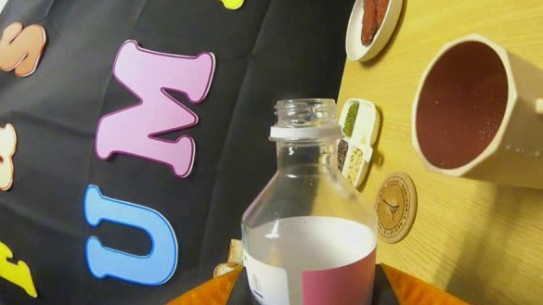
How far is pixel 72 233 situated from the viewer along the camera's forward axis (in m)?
0.696

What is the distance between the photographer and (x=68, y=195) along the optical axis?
696 mm

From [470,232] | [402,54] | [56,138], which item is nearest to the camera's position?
[470,232]

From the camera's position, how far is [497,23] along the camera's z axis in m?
0.202

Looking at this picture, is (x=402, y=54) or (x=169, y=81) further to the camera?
(x=169, y=81)

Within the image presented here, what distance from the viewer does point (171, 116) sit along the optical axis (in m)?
0.721

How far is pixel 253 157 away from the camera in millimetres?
739

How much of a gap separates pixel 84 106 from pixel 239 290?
2.607 feet

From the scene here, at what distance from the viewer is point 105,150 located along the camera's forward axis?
0.703 m

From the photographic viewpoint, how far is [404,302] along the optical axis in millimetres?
98

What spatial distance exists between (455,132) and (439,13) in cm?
27.0

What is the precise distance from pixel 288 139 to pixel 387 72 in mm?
369

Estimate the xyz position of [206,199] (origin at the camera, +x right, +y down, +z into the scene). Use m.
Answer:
(-0.161, 0.132, 0.727)

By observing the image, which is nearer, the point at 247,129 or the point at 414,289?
the point at 414,289

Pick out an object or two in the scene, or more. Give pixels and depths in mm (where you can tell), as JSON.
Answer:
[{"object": "beige cup", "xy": [502, 112]}, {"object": "little divided tray", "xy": [356, 140]}, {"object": "clear glass bottle", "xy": [308, 237]}, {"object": "small round dish", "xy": [375, 17]}, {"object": "small round brown coaster", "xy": [395, 207], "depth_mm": 305}]

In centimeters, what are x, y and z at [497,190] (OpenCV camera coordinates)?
(16.2, 3.3, 17.6)

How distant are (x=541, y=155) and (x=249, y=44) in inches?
29.61

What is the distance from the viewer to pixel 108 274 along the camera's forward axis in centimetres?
70.0
